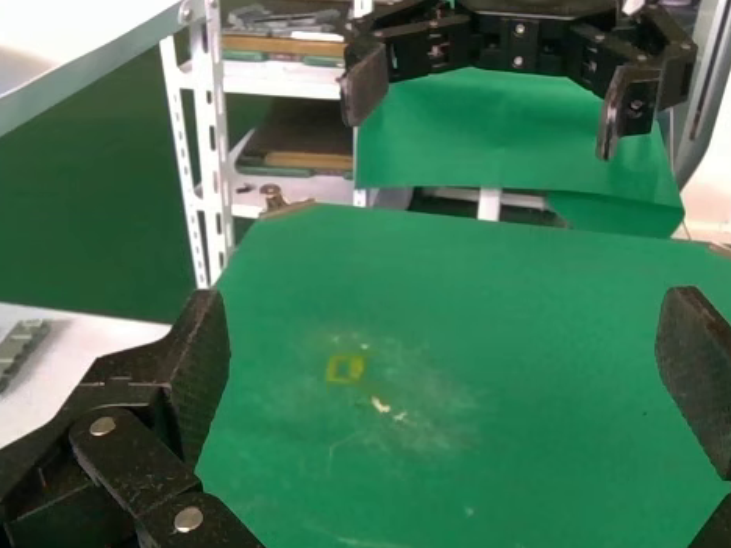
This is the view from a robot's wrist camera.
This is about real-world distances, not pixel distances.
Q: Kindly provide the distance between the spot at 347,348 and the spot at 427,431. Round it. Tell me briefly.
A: Looks like 12cm.
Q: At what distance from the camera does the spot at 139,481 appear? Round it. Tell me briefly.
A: That's 10cm.
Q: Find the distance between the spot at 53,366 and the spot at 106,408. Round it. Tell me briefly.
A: Looks like 69cm.
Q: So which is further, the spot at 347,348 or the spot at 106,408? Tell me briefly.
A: The more distant is the spot at 347,348.
